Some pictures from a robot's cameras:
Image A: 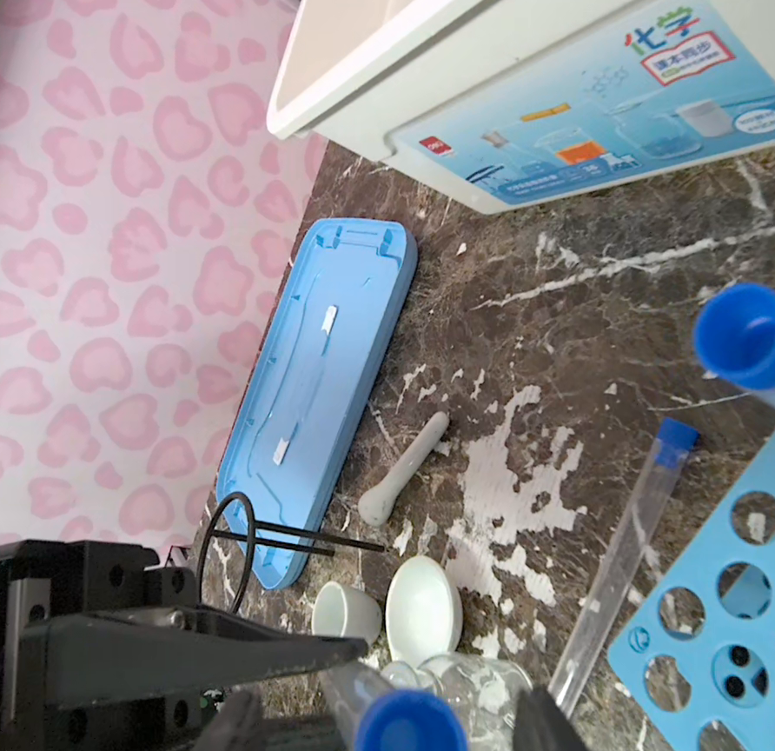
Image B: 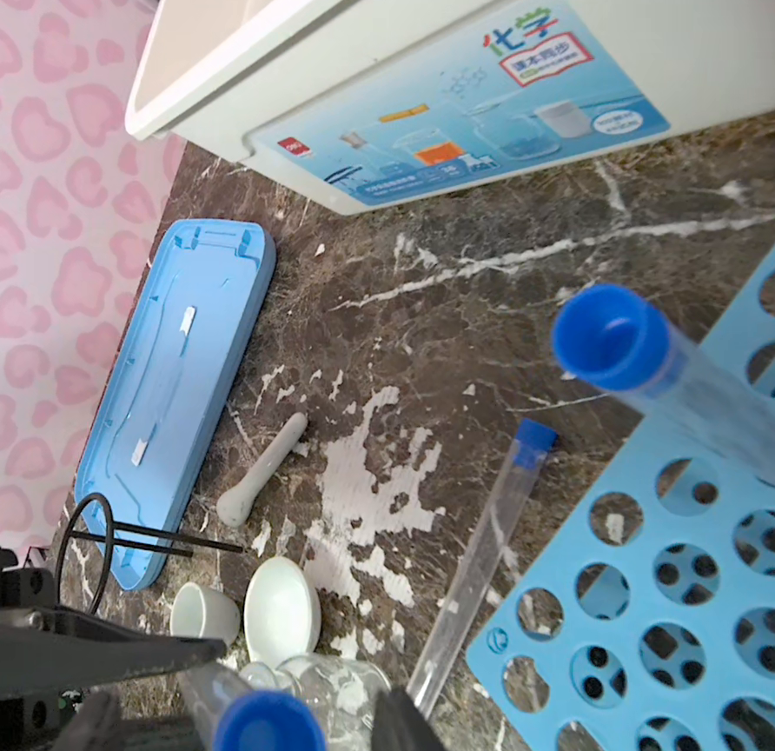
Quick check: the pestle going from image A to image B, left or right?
left

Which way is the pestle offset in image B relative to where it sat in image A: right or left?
left

